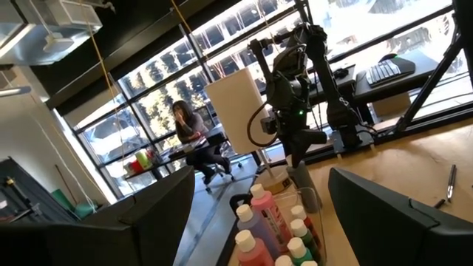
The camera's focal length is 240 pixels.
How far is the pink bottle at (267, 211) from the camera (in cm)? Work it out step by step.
Actual span: about 16.3 cm
Edges: (254, 185), (287, 249)
Span in the image = sqrt((287 - 254)^2 + (249 - 185)^2) = 72 px
Depth = focal length * actual span / span in the image = 240 * 16.3 / 72 = 54.3 cm
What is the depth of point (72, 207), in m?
4.432
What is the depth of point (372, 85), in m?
1.129
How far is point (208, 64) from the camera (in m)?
3.585
